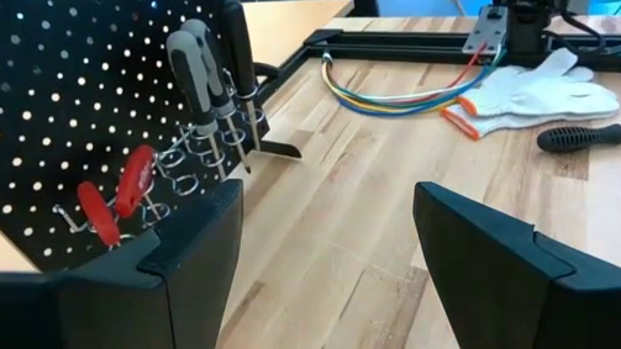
Input: In this wrist-cam shot, should you move up or down to point straight at the black-handled screwdriver located at x=193, y=26?
Output: up
Input: Distance from the end of the fingers to the black screwdriver located at x=233, y=17, please.
Output: 30.5 cm
Input: For alignment with the black-handled screwdriver located at x=193, y=26, what lateral step should the arm take?
Output: left 10.0 cm
Input: Do you know how far the fingertips are from the black peg board located at x=58, y=95?
Output: 29.1 cm
Input: How far off are the gripper fingertips from the slim red tool handle located at x=137, y=174?
Output: 28.4 cm
Input: Depth reading at the black-handled screwdriver located at x=193, y=26?
Output: 35.0 cm
